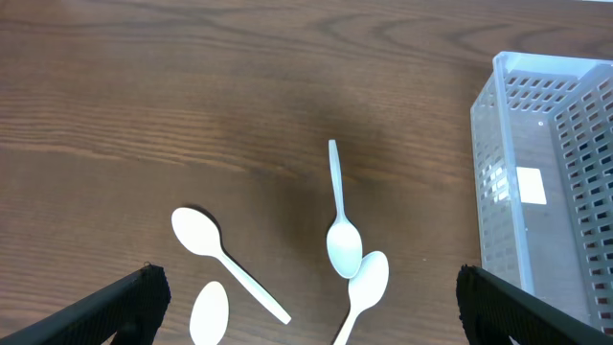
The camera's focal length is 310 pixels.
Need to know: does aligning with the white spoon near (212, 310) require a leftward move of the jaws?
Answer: Yes
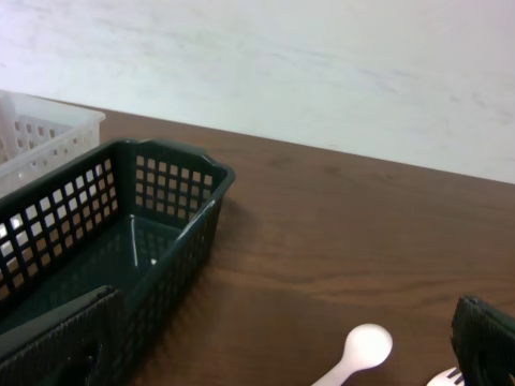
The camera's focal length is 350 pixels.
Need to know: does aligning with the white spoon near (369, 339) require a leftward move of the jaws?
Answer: No
